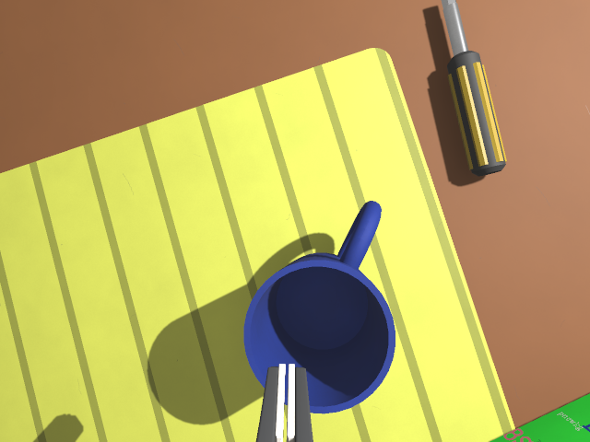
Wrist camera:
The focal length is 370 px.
the mug at [325, 322] camera distance (cm)	24.7
the screwdriver at [472, 100] camera depth (cm)	23.1
viewer distance to the surface at [440, 260] (cm)	24.7
depth at the surface at [417, 29] (cm)	25.6
distance from camera to the surface at [416, 155] (cm)	25.2
the surface at [132, 365] depth (from camera) (cm)	26.2
